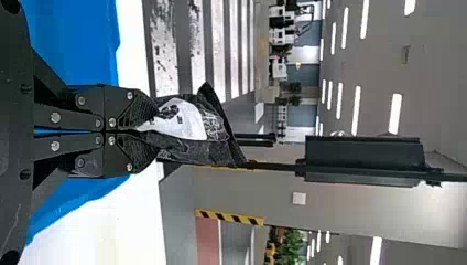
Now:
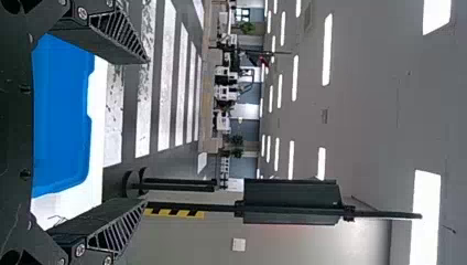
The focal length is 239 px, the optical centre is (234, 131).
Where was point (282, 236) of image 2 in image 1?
[346, 193]
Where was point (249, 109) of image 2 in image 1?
[307, 52]
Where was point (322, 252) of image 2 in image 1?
[392, 211]
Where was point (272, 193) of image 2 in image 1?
[338, 152]
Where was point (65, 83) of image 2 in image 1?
[91, 66]
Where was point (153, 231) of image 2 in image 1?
[216, 182]
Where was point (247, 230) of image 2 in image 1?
[308, 185]
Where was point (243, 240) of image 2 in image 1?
[304, 194]
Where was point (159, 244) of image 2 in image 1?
[222, 194]
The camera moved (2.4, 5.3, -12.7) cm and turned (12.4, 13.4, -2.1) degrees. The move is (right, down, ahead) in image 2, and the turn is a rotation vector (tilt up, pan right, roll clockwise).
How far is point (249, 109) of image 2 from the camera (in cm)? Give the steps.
Same point in image 1: (307, 52)
Lens distortion: small
Without the rotation = (307, 52) rotated by (-12.4, -13.4, 2.1) degrees = (249, 110)
Shift in y = 110 − 109 = 1 px, too small to triangulate
Depth by eye ≈ 1035.9 cm
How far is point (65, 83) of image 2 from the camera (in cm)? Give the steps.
Same point in image 1: (91, 66)
Lens distortion: small
Without the rotation = (91, 66) rotated by (-12.4, -13.4, 2.1) degrees = (12, 105)
Shift in x = 12 − 65 = -53 px
Pixels from centre = 12 − 234 = -222 px
Depth = (focal length × move right − pixels from centre × move ahead) / shift = (239 × 2.4 − (-222) × (-12.7)) / (-53) = (573.6 − 2819.4) / (-53) = -2245.8 / (-53) = 42.4 cm
